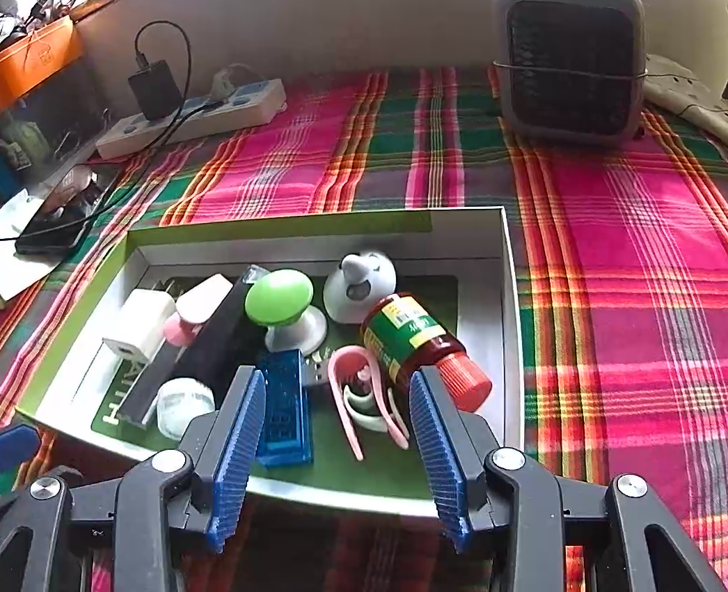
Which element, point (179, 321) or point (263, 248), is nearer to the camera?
point (179, 321)

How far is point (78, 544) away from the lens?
60 millimetres

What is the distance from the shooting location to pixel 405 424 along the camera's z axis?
171 millimetres

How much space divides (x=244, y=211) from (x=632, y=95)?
30.7 cm

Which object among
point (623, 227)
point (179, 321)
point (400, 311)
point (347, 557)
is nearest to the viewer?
point (347, 557)

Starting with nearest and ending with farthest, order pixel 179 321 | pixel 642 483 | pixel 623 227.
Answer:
pixel 642 483
pixel 179 321
pixel 623 227

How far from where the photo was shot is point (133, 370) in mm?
220

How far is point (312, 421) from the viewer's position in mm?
185

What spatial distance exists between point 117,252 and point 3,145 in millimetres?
493

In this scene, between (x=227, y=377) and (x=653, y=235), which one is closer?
(x=227, y=377)

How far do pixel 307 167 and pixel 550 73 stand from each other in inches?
8.09

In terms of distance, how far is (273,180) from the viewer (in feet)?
1.059

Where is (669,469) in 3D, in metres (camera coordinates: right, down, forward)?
(0.129, 0.074, 0.135)

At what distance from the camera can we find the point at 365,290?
20.5 centimetres

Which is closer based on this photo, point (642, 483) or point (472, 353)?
point (642, 483)

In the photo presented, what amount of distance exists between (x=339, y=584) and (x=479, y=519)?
99mm

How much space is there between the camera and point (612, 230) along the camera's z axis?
230 mm

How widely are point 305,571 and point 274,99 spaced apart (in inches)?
17.37

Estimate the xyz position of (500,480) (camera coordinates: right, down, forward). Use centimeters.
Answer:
(2.7, 3.7, 7.7)

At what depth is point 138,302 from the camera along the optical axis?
0.754 feet

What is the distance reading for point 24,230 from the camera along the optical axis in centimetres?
31.7

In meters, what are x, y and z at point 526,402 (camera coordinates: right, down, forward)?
(0.071, 0.047, 0.174)

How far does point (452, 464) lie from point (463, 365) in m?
0.081
